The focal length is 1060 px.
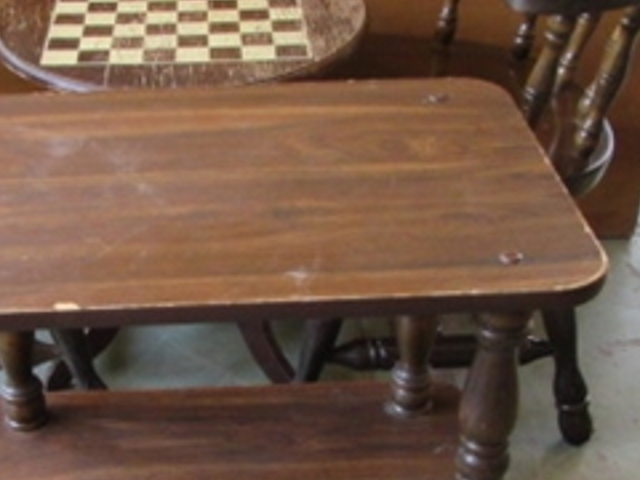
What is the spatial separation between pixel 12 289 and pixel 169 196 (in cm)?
22

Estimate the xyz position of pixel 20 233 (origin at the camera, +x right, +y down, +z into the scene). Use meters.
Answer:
(-0.31, -0.01, 1.06)

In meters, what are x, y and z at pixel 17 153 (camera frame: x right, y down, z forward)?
(-0.35, -0.10, 1.20)

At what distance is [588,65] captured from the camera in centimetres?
224

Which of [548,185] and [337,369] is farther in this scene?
[337,369]

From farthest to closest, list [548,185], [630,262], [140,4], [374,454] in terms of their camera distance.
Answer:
1. [630,262]
2. [140,4]
3. [374,454]
4. [548,185]

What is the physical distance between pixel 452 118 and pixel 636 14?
334 mm

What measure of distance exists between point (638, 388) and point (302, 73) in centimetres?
94

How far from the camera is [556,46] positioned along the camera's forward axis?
1.59 m

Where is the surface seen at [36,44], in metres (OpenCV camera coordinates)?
(-0.44, -0.31, 1.64)

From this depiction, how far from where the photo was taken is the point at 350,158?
1.21 metres

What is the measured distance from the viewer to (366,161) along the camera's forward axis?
3.96 ft

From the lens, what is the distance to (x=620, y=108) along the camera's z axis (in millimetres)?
2339

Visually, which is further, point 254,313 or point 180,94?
point 180,94

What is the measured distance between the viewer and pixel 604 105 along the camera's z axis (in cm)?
160

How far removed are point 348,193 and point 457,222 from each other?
0.12 m

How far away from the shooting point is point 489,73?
1924 mm

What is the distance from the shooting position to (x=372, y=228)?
3.57 feet

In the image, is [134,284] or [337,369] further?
[337,369]

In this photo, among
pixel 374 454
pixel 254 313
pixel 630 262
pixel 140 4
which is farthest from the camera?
pixel 630 262

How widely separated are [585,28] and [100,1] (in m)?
0.79

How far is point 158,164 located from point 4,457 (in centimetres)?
56

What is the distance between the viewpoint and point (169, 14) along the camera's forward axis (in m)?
1.76
